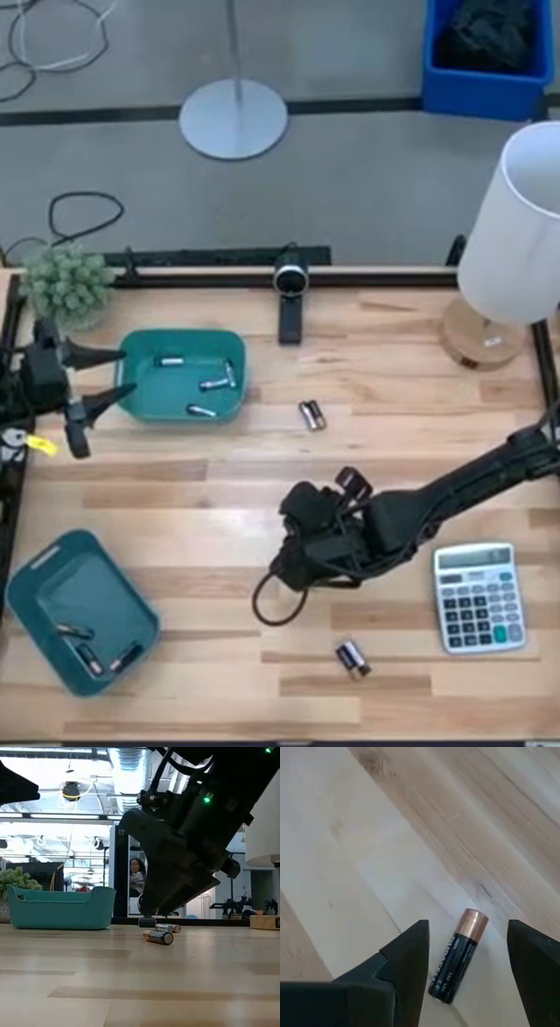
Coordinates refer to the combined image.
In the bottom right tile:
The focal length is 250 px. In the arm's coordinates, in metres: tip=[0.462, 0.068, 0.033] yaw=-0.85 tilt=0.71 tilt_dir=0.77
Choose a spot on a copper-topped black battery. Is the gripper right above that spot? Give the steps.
Copper-topped black battery: pixel (456, 956)
Where the gripper would land: (466, 939)
Gap right in the picture ≈ -0.005 m
Gap up in the picture ≈ -0.009 m
Picture right, in the arm's axes = (cos(yaw), sin(yaw)) = (cos(-0.85), sin(-0.85)) = (0.660, -0.751)
Picture up, in the arm's axes = (-sin(yaw), cos(yaw)) = (0.751, 0.660)
Move = gap right × picture right + gap up × picture up = -0.005 × (0.660, -0.751) + (-0.009) × (0.751, 0.660) = (-0.010, -0.002) m
Target = tip + move = (0.462, 0.068) + (-0.010, -0.002) = (0.452, 0.066) m
Length of the move = √((-0.010)² + (-0.002)²) = 0.010 m
Lined up (within 0.02 m)? 0.010 < 0.02, so yes
